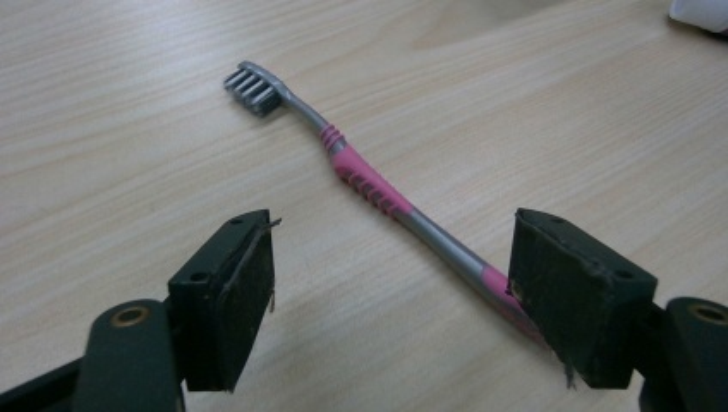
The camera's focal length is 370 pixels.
Input: Estimate depth: the spot at pixel x=291, y=28. Measure in m. Roughly is fine.
Output: 0.19 m, roughly.
Input: How far away from the viewer does the toothbrush at x=370, y=184 sit? Measure in m. Roughly is fine.
Output: Somewhere near 0.14 m.
